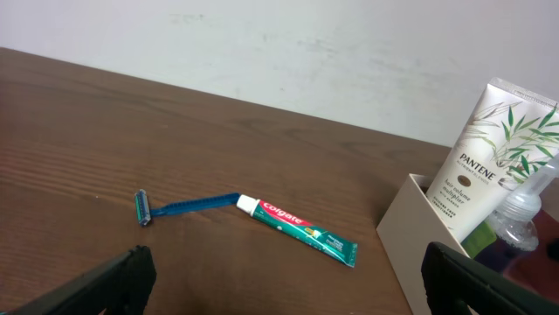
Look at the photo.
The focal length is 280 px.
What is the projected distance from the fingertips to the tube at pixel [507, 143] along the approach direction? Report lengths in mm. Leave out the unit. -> 146
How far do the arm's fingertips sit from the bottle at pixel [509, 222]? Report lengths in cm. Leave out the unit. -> 26.7
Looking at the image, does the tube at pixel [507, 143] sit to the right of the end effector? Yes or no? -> yes
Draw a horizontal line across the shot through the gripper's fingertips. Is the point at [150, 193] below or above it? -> above
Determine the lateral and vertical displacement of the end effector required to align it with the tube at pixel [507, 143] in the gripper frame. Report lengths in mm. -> 190 to the right / 20 down
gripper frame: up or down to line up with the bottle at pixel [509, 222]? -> down
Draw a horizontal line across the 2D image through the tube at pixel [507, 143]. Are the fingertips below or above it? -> below
